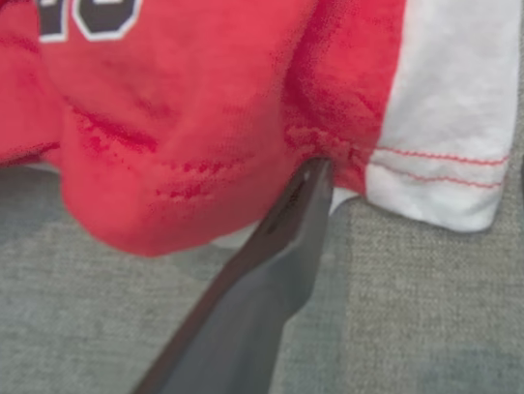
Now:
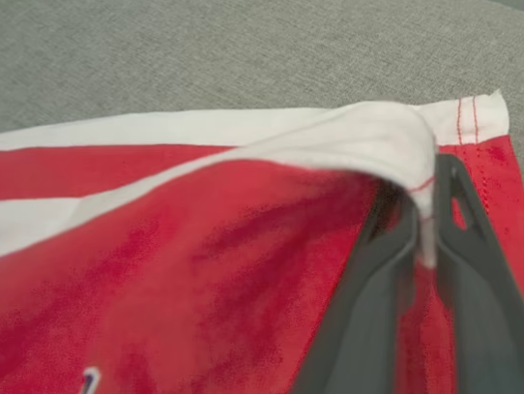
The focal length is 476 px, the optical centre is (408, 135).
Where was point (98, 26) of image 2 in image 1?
out of view
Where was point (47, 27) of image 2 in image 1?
out of view
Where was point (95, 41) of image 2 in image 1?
out of view
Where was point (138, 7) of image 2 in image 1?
out of view
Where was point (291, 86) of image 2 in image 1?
out of view
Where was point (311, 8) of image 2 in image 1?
out of view
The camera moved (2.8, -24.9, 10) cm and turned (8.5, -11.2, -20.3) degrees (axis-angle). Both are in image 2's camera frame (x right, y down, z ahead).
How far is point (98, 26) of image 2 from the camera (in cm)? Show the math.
Same point in image 1: out of view, so can't triangulate
Depth ≈ 22.3 cm
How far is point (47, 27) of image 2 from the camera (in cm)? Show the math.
Same point in image 1: out of view, so can't triangulate
Depth ≈ 22.3 cm
